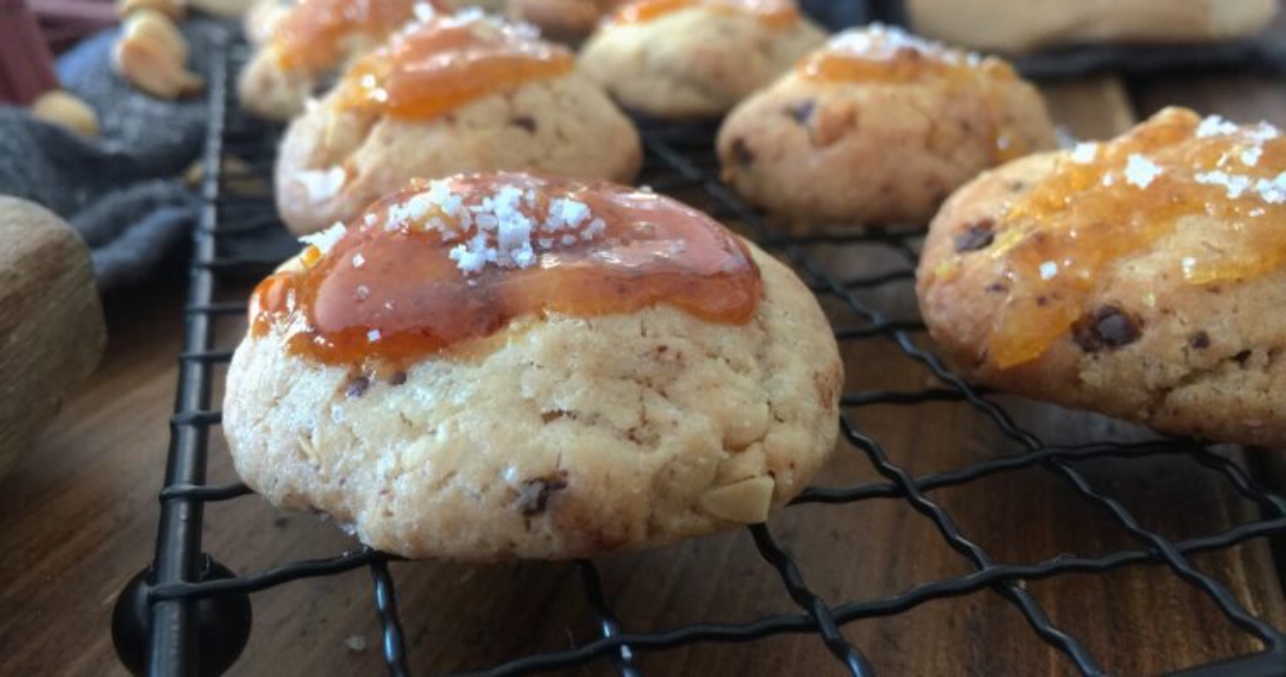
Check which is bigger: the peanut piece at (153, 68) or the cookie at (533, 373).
The cookie.
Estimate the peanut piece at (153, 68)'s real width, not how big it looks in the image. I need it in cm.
0.9cm.
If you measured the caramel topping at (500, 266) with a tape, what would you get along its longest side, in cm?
5.1cm.
